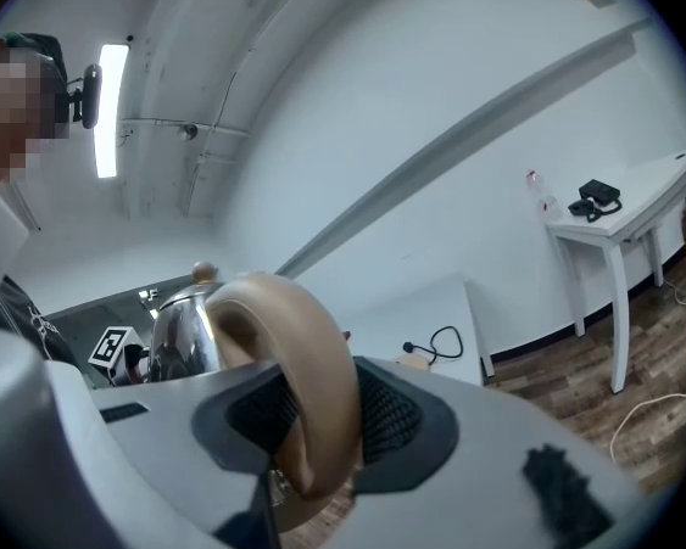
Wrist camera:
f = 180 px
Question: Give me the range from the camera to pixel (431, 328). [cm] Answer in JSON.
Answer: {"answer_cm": 60.9}

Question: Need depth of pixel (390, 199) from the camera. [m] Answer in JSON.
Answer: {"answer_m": 1.191}

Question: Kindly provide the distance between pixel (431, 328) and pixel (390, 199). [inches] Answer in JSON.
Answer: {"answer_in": 35.9}

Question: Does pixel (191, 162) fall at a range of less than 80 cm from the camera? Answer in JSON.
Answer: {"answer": false}

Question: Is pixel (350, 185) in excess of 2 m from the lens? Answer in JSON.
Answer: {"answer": false}

